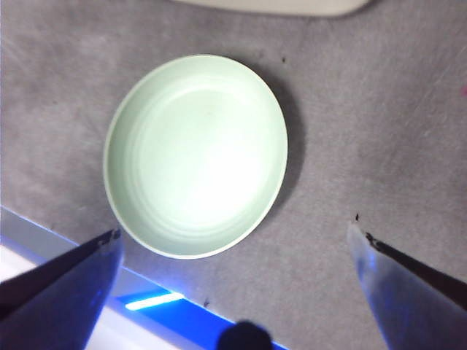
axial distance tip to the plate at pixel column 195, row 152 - 0.20 m
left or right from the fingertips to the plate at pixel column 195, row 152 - Left
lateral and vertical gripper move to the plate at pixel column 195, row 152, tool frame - 0.04 m left, then 0.03 m down
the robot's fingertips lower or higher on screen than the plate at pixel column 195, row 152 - Lower
